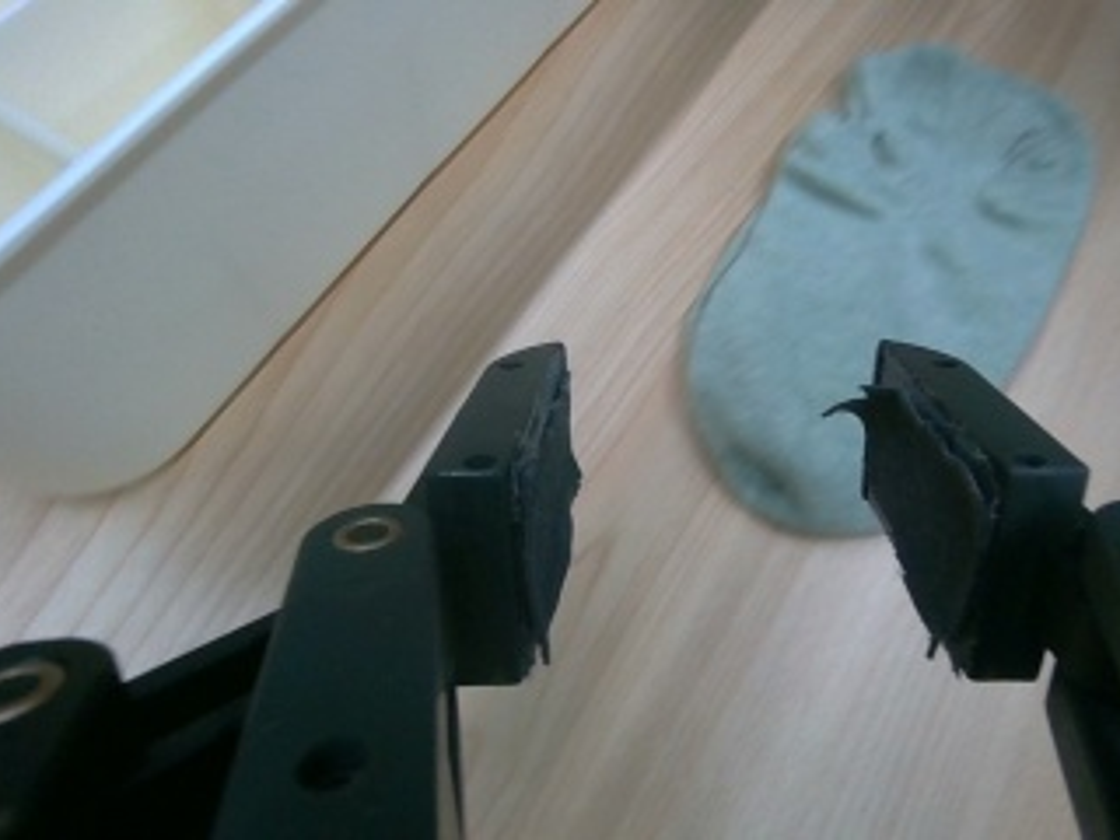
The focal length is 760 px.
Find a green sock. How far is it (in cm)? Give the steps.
Pixel: (897, 264)
Edges: (753, 218), (1015, 366)
Span in pixels = √((1015 - 753)² + (366 - 218)²) = 301 px
True span ≈ 8.0 cm
Depth = focal length × true span / span in pixels = 760 × 8.0 / 301 = 20.2 cm
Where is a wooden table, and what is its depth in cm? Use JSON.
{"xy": [768, 701], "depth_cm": 16.7}
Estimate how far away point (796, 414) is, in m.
0.177
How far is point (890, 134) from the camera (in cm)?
22.4
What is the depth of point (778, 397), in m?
0.179
